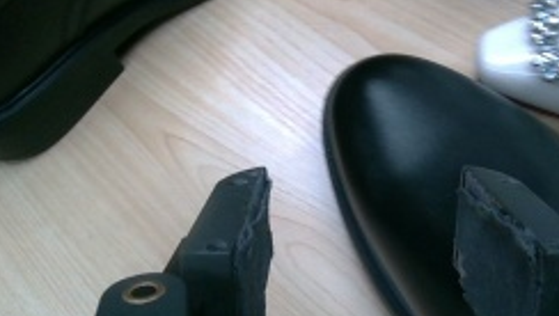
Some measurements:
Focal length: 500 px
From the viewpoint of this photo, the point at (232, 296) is 2.8 inches away.
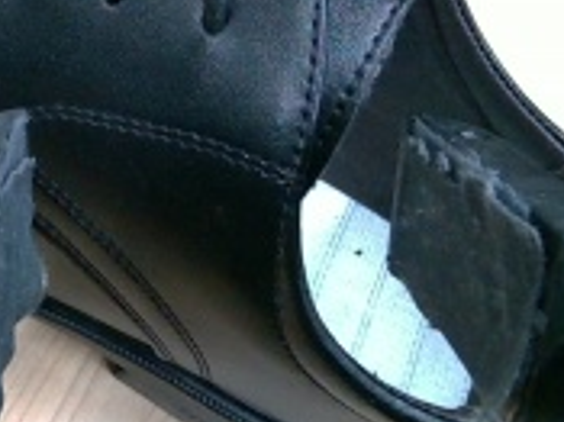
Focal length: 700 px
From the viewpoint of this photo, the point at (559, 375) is 3.4 inches away.
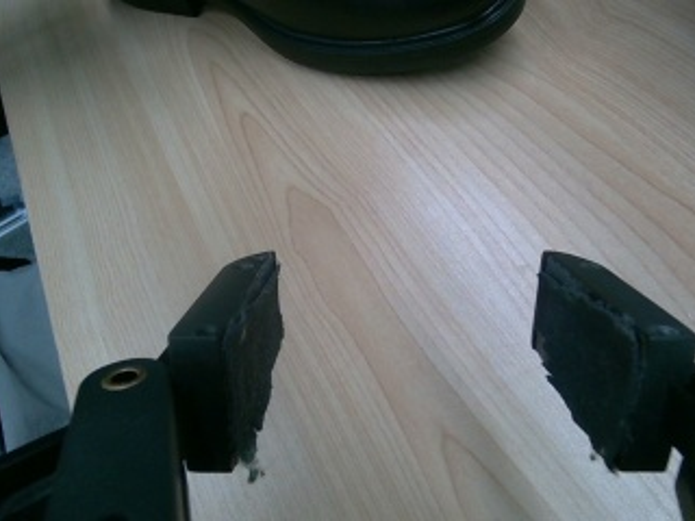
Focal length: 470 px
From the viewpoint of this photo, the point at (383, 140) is 8.8 inches away.
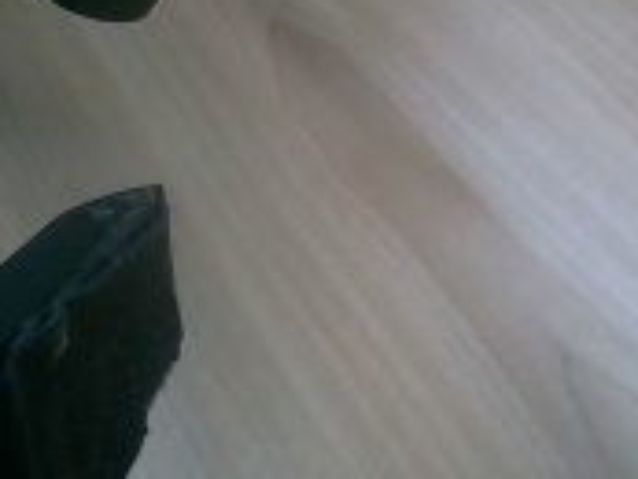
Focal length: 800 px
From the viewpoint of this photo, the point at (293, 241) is 7.9 inches away.
